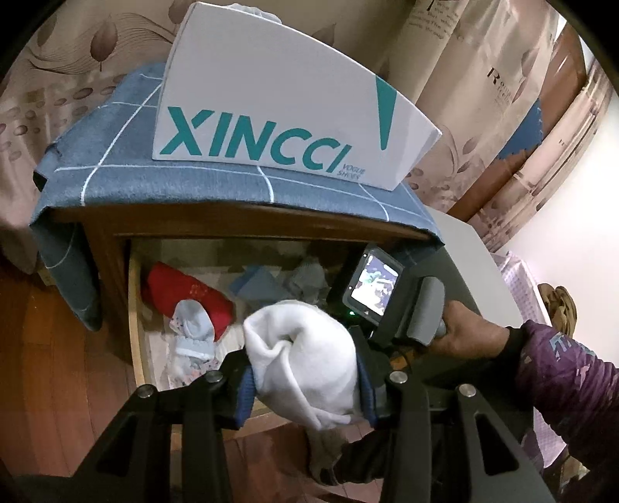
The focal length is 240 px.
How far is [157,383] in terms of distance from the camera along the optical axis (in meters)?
0.230

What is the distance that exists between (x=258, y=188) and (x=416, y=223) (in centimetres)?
20.4

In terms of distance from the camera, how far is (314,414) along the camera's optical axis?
88mm

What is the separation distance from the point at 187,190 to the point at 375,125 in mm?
169

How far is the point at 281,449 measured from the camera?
1.472ft

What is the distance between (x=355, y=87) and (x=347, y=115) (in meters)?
0.028

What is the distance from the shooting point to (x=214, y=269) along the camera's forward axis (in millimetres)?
362

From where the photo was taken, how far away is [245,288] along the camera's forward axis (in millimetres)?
338

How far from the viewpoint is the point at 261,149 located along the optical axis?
0.554ft

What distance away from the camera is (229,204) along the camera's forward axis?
0.144 m

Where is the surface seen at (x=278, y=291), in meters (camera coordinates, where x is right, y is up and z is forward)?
(-0.040, -0.037, 0.352)

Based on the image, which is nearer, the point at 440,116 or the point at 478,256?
the point at 440,116

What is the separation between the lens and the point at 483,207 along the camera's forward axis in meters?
1.239

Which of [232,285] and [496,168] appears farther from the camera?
[496,168]

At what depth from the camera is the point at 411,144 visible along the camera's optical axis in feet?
0.740

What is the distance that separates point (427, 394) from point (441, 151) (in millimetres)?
645

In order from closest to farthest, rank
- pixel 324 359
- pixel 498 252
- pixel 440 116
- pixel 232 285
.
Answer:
pixel 324 359, pixel 232 285, pixel 440 116, pixel 498 252

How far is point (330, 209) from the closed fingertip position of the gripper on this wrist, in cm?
10.1

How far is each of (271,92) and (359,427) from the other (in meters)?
0.738

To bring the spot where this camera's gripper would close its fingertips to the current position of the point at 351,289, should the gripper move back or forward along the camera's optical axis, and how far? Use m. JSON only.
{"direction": "forward", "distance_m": 0.114}

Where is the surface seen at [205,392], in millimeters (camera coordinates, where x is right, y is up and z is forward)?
(-35, -44, 71)

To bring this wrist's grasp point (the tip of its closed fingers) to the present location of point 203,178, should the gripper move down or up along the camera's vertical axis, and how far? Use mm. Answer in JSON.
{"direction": "up", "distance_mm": 92}

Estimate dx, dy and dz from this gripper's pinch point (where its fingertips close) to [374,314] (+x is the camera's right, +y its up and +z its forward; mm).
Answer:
(74, -16, 112)

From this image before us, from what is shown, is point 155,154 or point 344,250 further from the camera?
point 344,250

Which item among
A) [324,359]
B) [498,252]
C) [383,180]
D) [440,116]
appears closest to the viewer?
[324,359]

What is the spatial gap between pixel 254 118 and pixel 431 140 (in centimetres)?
22.0

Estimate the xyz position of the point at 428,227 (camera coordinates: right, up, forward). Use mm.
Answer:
(164, 53, 284)
